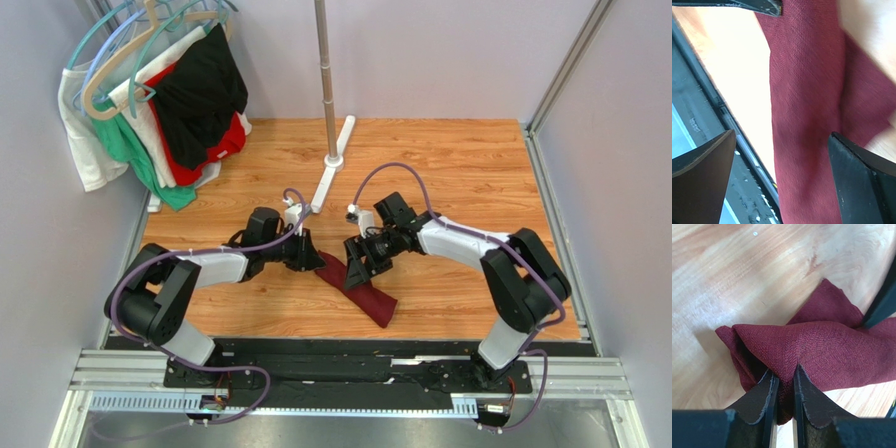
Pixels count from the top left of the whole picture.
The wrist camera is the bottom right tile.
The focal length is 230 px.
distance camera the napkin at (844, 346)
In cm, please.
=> Somewhere near 17.0 cm.
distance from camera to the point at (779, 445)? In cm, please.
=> I'd estimate 18.7 cm.
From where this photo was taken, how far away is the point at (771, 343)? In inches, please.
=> About 5.5 in.
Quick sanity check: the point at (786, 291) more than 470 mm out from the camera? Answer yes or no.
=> No.
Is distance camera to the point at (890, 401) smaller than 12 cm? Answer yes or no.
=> No.
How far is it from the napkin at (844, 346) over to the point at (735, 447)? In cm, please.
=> It comes to 14.8 cm.
